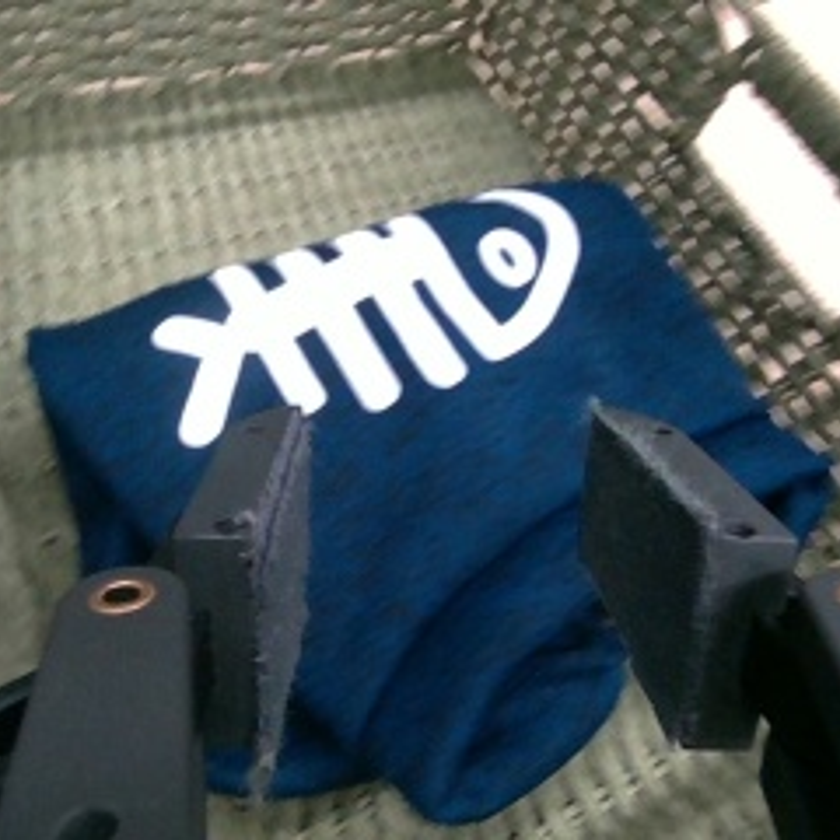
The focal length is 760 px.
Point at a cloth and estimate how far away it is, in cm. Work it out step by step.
Position in the image: (446, 327)
Endpoints: (266, 262), (605, 712)
Size in the image = √((605 - 266)² + (712 - 262)²) = 563 px
True size ≈ 15.8 cm
Distance = focal length × true size / size in the image = 760 × 15.8 / 563 = 21.3 cm
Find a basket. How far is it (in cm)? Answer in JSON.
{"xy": [40, 152], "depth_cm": 30.5}
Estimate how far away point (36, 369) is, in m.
0.204
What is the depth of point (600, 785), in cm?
22.8
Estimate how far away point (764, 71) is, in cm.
23.2
